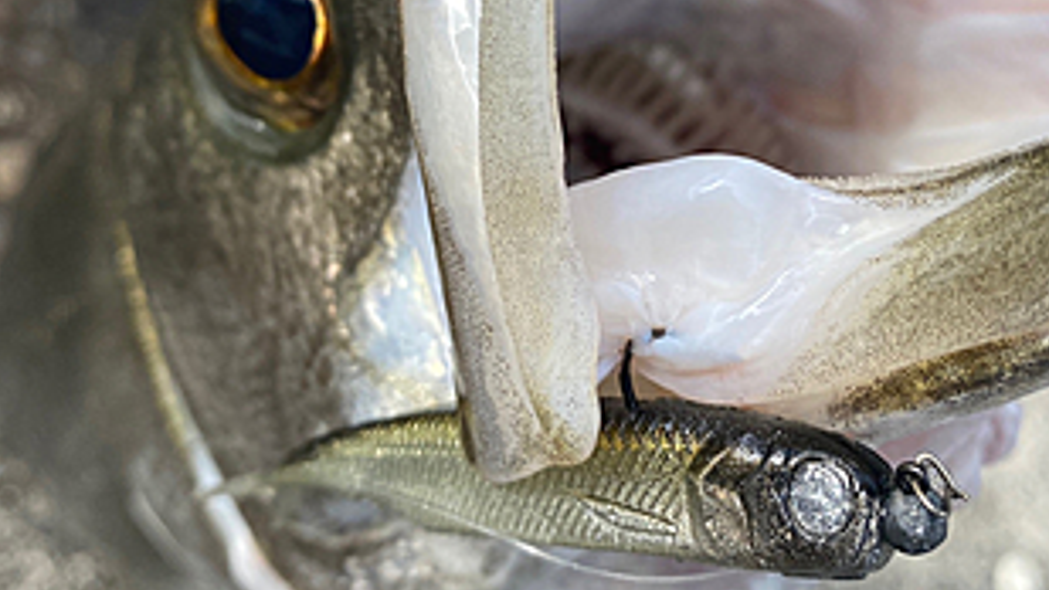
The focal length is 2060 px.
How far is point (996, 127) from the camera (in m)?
0.28
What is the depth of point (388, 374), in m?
0.27
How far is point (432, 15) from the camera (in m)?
0.24
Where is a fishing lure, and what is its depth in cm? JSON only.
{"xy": [656, 486], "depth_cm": 22.9}
